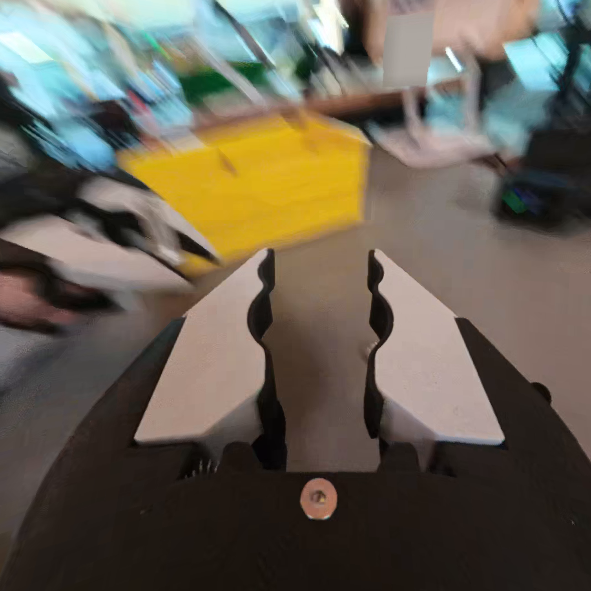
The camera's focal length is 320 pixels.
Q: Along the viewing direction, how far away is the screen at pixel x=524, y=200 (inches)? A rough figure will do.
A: Approx. 12 in.
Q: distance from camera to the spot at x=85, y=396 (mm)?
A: Approx. 265 mm.
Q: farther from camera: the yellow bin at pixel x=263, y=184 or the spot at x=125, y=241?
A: The yellow bin at pixel x=263, y=184.
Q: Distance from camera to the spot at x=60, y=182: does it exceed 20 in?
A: No.
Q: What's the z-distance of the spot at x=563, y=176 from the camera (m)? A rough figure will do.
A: Approx. 0.28 m.
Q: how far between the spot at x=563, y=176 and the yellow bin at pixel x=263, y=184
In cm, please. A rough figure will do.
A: Approx. 30 cm.
